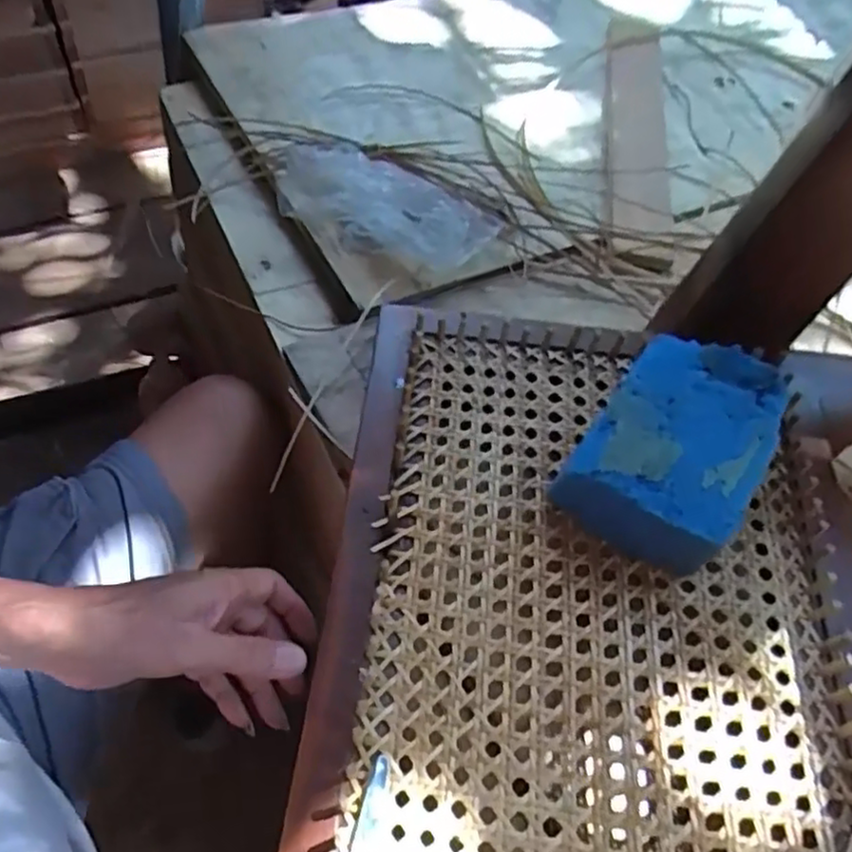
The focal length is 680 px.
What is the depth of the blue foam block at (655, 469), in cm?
40.5
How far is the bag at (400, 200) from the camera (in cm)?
55.8
